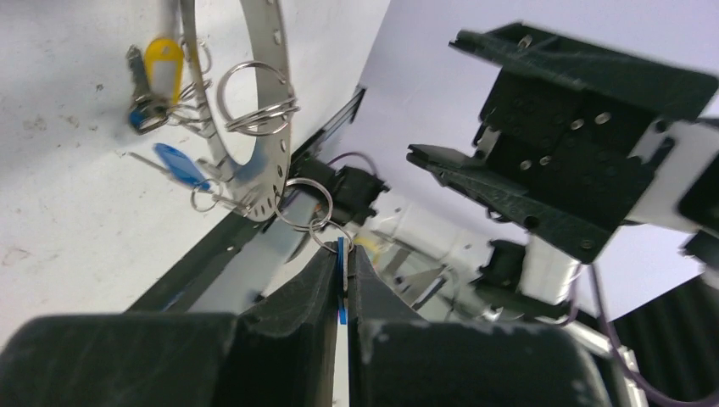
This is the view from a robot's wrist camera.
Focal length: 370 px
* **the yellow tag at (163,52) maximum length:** 3cm
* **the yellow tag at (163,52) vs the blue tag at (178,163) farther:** the blue tag
